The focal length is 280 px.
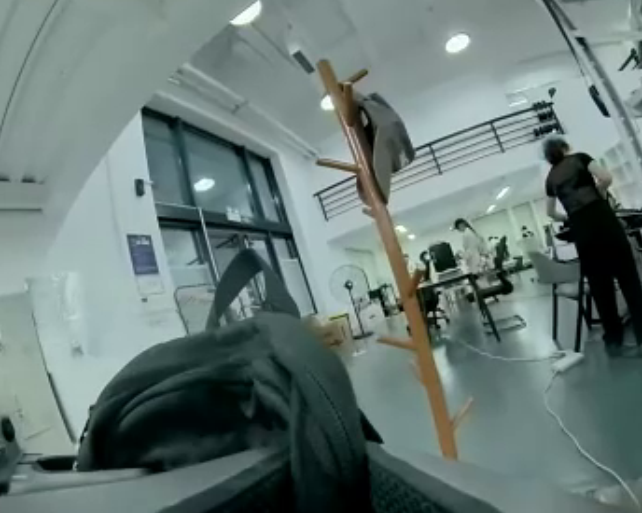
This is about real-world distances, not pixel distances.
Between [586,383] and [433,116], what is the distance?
621.0cm

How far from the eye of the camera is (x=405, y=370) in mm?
2615

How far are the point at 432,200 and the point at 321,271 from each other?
9.392 ft

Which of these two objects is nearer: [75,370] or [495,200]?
[75,370]

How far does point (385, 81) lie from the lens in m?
5.824

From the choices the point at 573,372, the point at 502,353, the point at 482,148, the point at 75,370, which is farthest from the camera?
the point at 482,148

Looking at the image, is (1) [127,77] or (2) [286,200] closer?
(1) [127,77]

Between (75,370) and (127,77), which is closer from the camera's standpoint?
(127,77)

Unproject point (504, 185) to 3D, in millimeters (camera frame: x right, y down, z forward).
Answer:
(3932, -1652, 5444)

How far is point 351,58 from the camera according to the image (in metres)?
5.225

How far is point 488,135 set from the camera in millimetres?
5507

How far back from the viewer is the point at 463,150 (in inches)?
223.52

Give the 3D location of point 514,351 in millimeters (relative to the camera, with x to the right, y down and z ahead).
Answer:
(1637, 757, 1980)

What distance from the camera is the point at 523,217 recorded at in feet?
17.037

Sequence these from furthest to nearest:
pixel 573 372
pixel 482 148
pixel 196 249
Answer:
pixel 482 148, pixel 196 249, pixel 573 372

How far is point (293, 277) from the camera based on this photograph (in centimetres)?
564.5

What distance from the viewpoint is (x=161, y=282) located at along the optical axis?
282.4 centimetres

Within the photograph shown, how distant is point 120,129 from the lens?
64.41 inches

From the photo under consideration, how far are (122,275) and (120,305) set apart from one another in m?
0.312

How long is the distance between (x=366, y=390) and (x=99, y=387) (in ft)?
7.527

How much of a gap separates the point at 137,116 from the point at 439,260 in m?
4.945

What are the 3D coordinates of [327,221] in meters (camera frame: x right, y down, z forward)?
(0.158, -0.872, 6.904)

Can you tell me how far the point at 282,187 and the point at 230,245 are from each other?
2.274 meters
